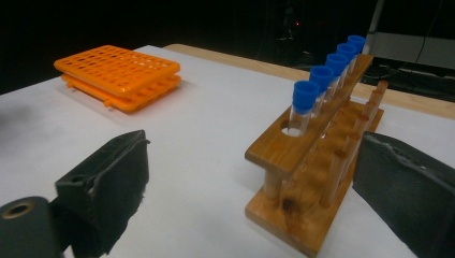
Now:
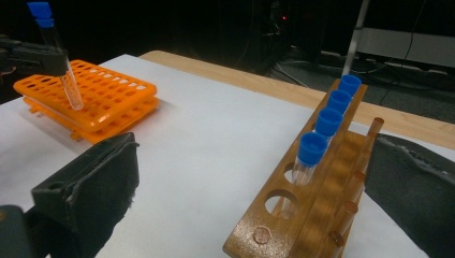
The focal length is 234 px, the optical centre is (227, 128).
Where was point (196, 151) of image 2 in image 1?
[215, 118]
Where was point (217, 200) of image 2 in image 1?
[234, 154]
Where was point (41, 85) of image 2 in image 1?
[77, 63]
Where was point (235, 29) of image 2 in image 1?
[249, 33]
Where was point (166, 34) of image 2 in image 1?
[183, 37]
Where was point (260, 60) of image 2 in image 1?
[272, 64]
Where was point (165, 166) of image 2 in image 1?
[187, 129]
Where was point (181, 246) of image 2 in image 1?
[203, 186]
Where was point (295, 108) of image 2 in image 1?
hidden
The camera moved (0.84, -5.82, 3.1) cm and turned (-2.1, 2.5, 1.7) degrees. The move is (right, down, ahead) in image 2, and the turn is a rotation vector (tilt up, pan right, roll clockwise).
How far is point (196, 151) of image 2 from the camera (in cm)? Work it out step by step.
Match in image 1: (215, 118)
Lens distortion: small
Corrected for the turn = (215, 118) rotated by (2.1, -2.5, -1.7) degrees = (204, 110)
Shift in y = 110 - 151 = -41 px
Pixels from centre = 110 - 128 = -18 px
Depth = (focal length * move down - pixels from centre * move ahead) / shift = (234 * (-5.82) - (-18) * 3.1) / (-41) = (-1361.88 - (-55.8)) / (-41) = -1306.08 / (-41) = 31.9 cm
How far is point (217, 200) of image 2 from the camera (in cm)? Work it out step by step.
Match in image 1: (234, 154)
Lens distortion: small
Corrected for the turn = (234, 154) rotated by (2.1, -2.5, -1.7) degrees = (224, 145)
Shift in y = 145 - 200 = -55 px
Pixels from centre = 145 - 128 = 17 px
Depth = (focal length * move down - pixels from centre * move ahead) / shift = (234 * (-5.82) - 17 * 3.1) / (-55) = (-1361.88 - 52.7) / (-55) = -1414.58 / (-55) = 25.7 cm
